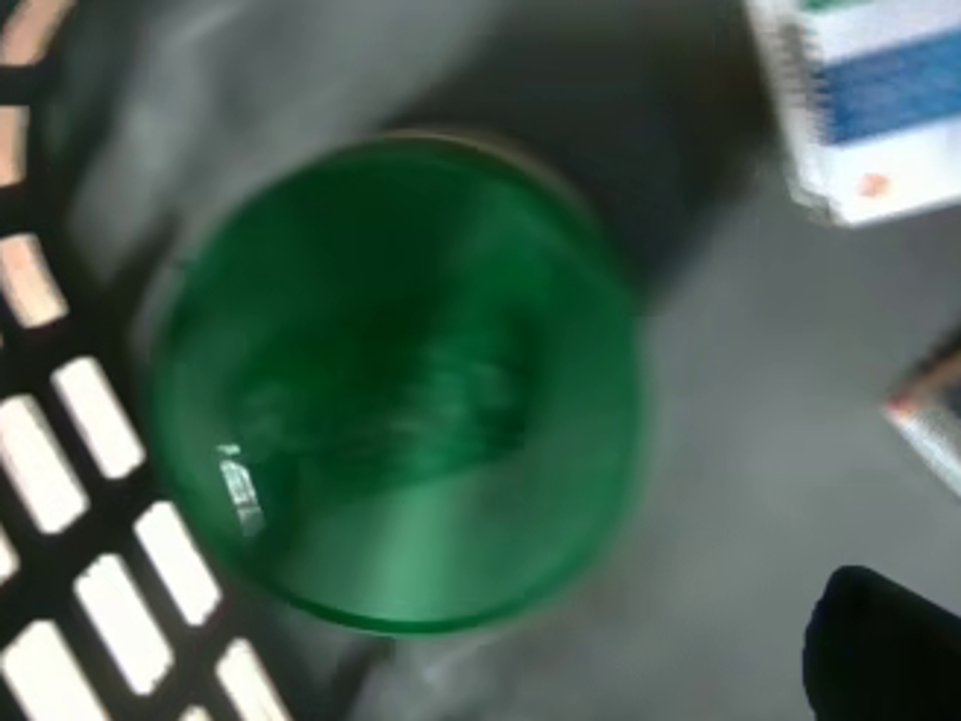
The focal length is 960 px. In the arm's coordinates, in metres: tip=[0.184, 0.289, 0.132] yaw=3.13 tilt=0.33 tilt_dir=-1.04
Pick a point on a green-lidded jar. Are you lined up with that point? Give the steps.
Green-lidded jar: at (399, 382)
Going straight down, the gripper lands at: (377, 496)
Offset right in the picture ≈ 0.003 m
Offset up in the picture ≈ 0.015 m
Picture right, in the arm's axes = (cos(yaw), sin(yaw)) = (cos(3.13), sin(3.13)) = (-1.000, 0.012)
Picture up, in the arm's axes = (-sin(yaw), cos(yaw)) = (-0.012, -1.000)
Move = offset right × picture right + offset up × picture up = 0.003 × (-1.000, 0.012) + 0.015 × (-0.012, -1.000) = (-0.003, -0.015) m
Target = tip + move = (0.184, 0.289) + (-0.003, -0.015) = (0.181, 0.274) m
Length of the move = √((-0.003)² + (-0.015)²) = 0.015 m
Lined up (within 0.02 m)? 0.015 < 0.02, so yes
